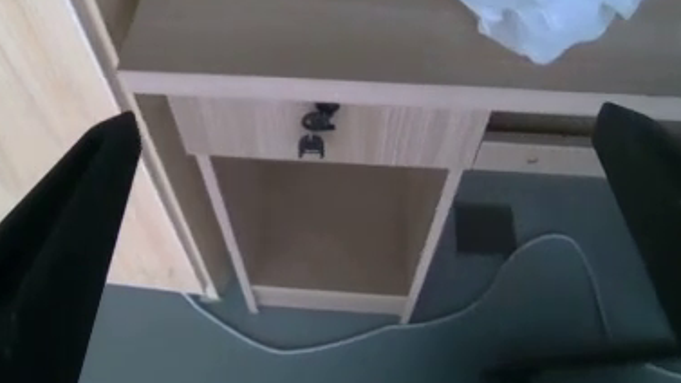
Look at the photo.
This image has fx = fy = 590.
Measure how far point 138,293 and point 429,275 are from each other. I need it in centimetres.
Approximately 55.8 cm.
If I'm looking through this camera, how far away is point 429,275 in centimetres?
It's roughly 117.1 cm from the lens.
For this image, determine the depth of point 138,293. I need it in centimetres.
Depth: 113.5 cm.
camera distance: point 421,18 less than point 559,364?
Yes
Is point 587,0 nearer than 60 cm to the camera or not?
Yes
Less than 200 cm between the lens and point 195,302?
Yes
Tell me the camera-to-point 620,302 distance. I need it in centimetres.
About 115.2 cm from the camera.
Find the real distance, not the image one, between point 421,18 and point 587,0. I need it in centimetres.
I get 15.5 cm.
